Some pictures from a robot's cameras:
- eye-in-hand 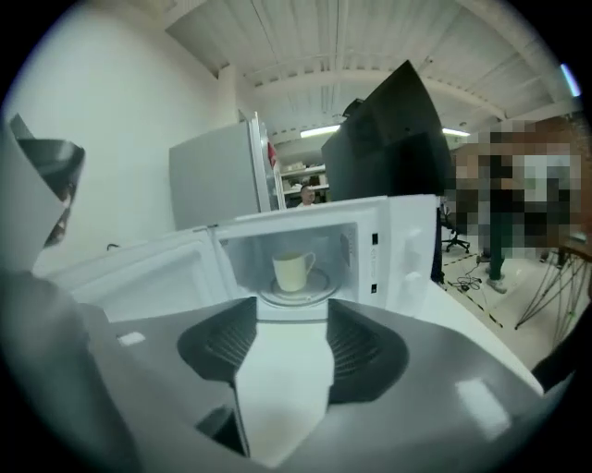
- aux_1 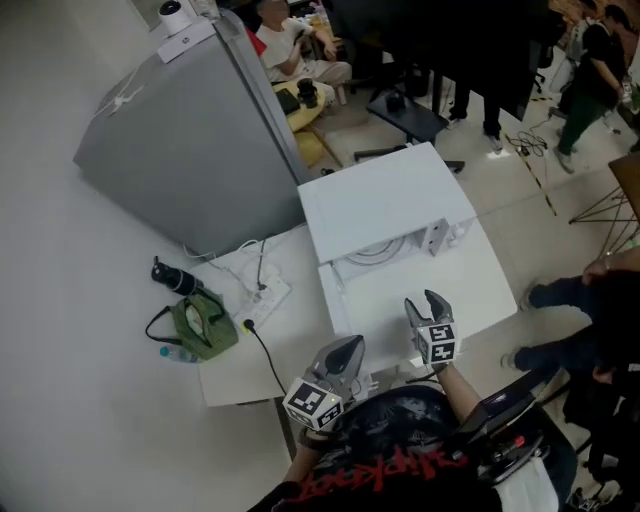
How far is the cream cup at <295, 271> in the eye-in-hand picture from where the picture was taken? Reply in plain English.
Maybe 345 millimetres.
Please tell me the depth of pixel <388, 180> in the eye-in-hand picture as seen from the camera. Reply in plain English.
Somewhere near 776 millimetres.
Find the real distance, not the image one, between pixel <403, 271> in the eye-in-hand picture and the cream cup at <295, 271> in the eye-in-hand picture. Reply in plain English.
I'd say 239 millimetres.
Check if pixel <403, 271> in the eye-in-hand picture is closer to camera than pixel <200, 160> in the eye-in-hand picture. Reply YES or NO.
YES
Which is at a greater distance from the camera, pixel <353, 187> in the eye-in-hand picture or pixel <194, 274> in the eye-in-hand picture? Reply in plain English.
I'd go with pixel <353, 187> in the eye-in-hand picture.
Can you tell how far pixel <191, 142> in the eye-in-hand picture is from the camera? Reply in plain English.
The camera is 569 millimetres from pixel <191, 142> in the eye-in-hand picture.
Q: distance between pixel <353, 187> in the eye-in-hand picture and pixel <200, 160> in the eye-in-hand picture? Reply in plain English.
Around 1145 millimetres.
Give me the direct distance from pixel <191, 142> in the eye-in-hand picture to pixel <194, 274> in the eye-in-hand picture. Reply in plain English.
Roughly 748 millimetres.
